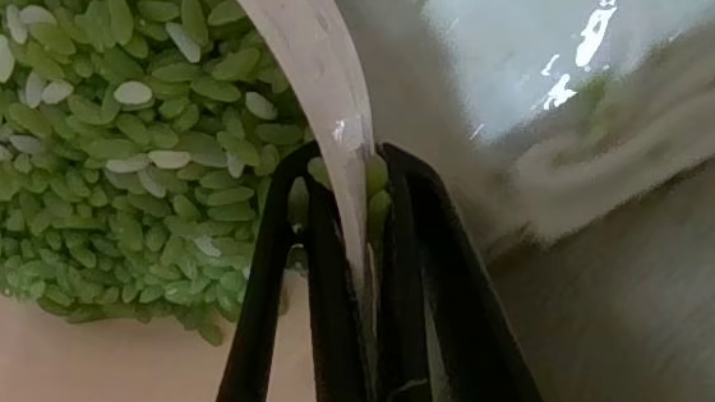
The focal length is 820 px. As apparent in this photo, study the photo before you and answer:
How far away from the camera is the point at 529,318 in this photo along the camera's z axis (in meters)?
0.36

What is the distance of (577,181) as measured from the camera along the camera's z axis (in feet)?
1.26

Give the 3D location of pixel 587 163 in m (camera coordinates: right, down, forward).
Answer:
(0.102, -0.017, 0.380)

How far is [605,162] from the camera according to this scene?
14.90 inches

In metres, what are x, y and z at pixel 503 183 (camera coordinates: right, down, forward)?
(0.067, -0.008, 0.393)

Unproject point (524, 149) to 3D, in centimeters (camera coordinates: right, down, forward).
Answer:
(7.5, -2.3, 38.3)

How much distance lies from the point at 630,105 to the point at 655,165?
0.03 meters

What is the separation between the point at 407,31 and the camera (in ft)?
1.20

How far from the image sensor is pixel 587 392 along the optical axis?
0.31 metres

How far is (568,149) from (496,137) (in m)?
0.03

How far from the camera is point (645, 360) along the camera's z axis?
29.8 cm

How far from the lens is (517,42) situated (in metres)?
0.36

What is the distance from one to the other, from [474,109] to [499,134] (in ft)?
0.06

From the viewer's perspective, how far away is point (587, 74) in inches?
14.21

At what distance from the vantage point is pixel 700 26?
13.72 inches
